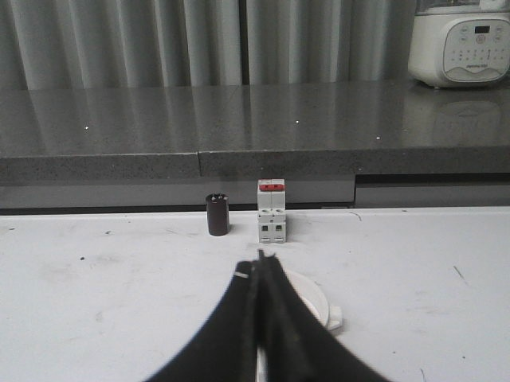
> Give me the depth of the breaker seen at 272,215. In cm, please.
Approx. 49.2 cm
> I'd like to know the width of the breaker seen at 272,215. In cm, please.
Approx. 3.3 cm
> What is the true length of the breaker seen at 272,215, not its size in pixels? In cm, please.
Approx. 8.2 cm
